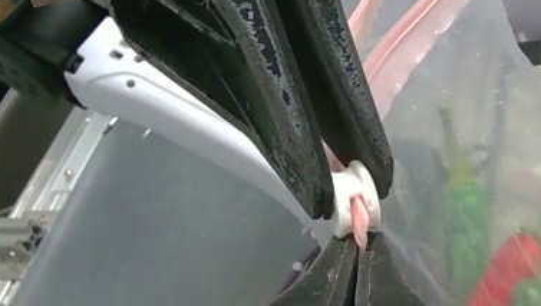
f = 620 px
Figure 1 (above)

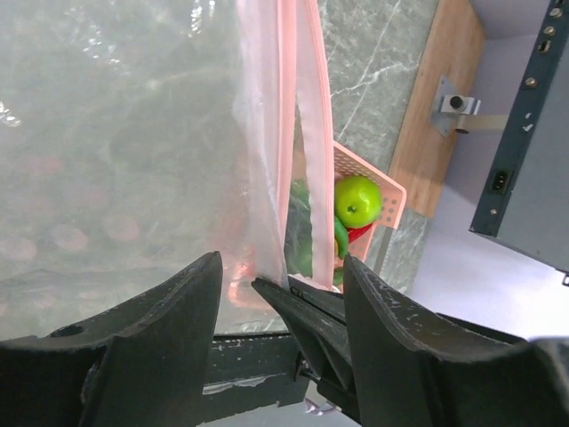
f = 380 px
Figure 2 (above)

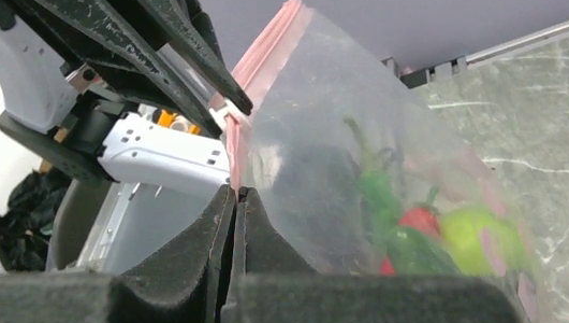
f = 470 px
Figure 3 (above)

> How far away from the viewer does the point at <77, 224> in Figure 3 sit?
37.7 inches
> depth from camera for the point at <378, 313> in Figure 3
1.3 inches
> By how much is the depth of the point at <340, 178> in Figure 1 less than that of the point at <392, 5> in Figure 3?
18.4 inches
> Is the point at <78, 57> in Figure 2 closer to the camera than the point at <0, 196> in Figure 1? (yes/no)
yes
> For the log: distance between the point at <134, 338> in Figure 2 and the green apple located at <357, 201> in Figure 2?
19.3 inches
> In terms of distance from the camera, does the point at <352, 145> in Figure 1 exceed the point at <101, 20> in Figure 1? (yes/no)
no
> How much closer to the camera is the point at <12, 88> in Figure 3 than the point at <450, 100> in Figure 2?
13.8 inches
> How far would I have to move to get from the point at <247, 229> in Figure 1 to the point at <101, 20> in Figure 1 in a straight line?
9.7 inches
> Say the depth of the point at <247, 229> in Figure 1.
24.2 inches
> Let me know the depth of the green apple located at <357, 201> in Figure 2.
21.3 inches
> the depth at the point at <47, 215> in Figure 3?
91.3 inches
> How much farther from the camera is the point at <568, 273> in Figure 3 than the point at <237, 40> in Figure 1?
10.2 inches
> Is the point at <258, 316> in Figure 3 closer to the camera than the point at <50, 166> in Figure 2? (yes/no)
yes
